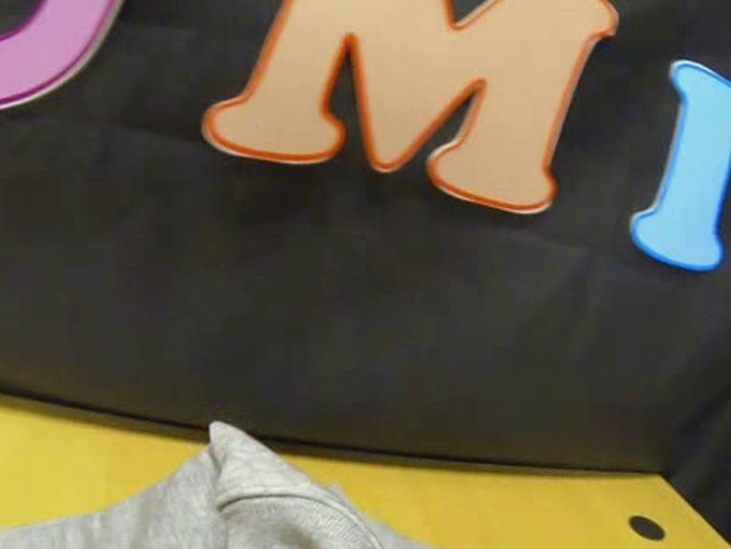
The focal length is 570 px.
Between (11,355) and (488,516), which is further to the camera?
(488,516)

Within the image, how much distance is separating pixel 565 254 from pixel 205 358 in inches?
14.92

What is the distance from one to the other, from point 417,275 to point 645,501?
0.486 meters

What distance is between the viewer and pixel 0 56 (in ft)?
1.227

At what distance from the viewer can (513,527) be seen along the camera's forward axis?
0.522 metres

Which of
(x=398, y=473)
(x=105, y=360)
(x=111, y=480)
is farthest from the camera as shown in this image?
(x=398, y=473)

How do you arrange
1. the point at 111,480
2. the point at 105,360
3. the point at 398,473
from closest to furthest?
the point at 111,480
the point at 105,360
the point at 398,473

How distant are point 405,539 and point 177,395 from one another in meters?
0.272

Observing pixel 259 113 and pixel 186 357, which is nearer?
pixel 259 113

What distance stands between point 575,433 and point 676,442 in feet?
0.646

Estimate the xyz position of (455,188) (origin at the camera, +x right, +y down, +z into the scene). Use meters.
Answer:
(0.082, -0.092, 0.505)

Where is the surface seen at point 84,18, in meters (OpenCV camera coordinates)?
(-0.233, -0.257, 0.380)

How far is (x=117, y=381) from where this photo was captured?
501 millimetres

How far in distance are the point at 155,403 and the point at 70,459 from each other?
10.9 cm

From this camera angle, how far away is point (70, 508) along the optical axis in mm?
381

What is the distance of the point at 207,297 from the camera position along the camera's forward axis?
49.6 centimetres

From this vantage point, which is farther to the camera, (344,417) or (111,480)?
(344,417)

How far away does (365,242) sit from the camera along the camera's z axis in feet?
1.666

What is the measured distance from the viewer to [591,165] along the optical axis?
0.524 m

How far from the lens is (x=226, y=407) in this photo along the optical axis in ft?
1.736

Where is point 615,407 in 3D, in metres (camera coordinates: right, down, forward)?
(0.309, 0.177, 0.615)

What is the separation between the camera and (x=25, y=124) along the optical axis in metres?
0.406

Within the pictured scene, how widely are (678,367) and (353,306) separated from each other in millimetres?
431
